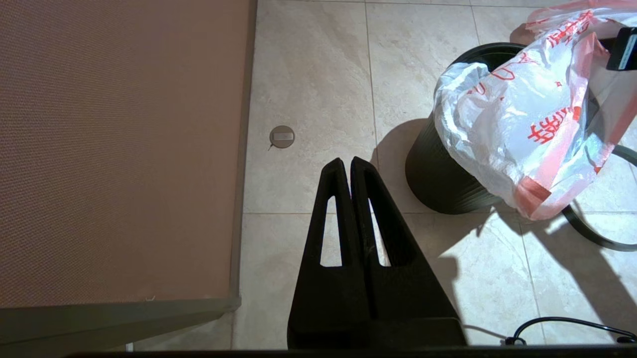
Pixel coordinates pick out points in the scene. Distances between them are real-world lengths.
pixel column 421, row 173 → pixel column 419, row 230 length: 126 mm
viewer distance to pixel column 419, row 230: 693 mm
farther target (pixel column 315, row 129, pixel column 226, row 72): Pixel column 315, row 129
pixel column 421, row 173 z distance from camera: 662 mm
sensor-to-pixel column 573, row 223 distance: 701 mm
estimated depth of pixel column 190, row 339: 591 mm
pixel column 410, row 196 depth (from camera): 723 mm
